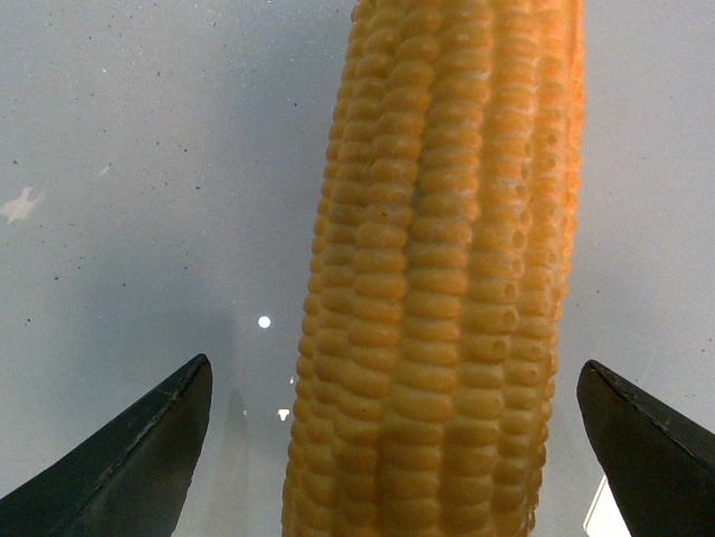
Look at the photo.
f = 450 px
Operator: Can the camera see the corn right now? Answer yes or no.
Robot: yes
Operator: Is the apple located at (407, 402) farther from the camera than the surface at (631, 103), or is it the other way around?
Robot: can't see any apple
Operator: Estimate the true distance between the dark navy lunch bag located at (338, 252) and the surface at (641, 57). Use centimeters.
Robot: no dark navy lunch bag in view
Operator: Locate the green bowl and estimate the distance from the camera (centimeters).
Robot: no green bowl in view
